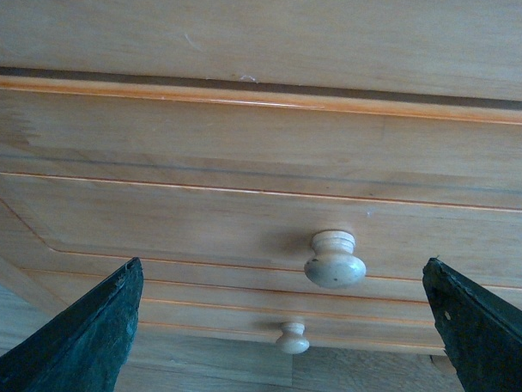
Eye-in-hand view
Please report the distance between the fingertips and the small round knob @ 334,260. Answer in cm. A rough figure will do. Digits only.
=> 4
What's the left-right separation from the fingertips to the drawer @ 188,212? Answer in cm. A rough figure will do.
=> left by 3
